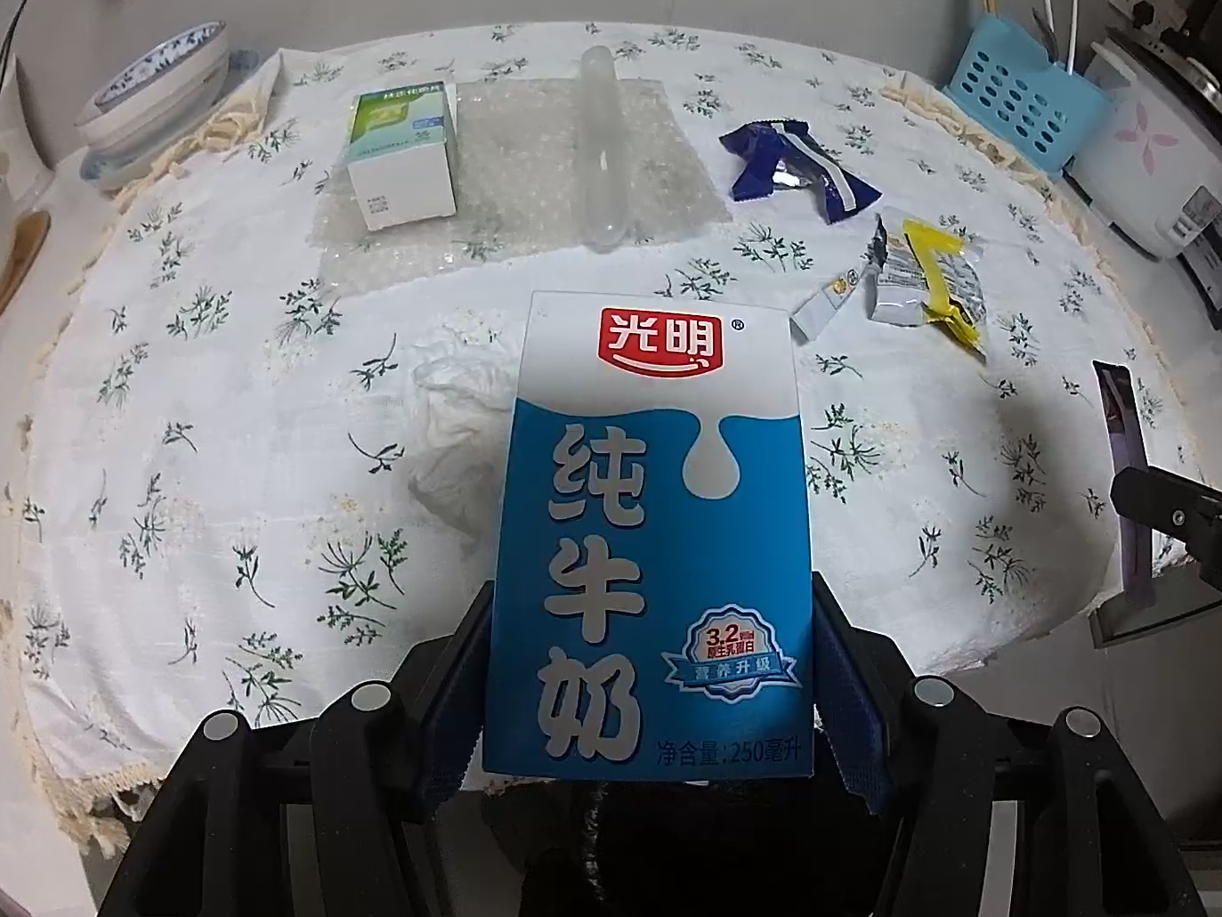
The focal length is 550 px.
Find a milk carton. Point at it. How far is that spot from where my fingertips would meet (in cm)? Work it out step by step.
Where the fingertips would meet: at (648, 601), depth ≈ 13.1 cm
Milk carton: at (651, 621), depth ≈ 10.1 cm
Ahead = object depth − fingertip depth = 10.1 − 13.1 = -3.0 cm
Right of the fingertips ≈ 0.1 cm
Down from the fingertips ≈ -0.4 cm
Total distance = √(ahead² + right² + down²) = √((-3.0)² + 0.1² + (-0.4)²) = 3.0 cm
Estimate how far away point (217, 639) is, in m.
0.157
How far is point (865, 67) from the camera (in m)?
0.441
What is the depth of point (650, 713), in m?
0.094
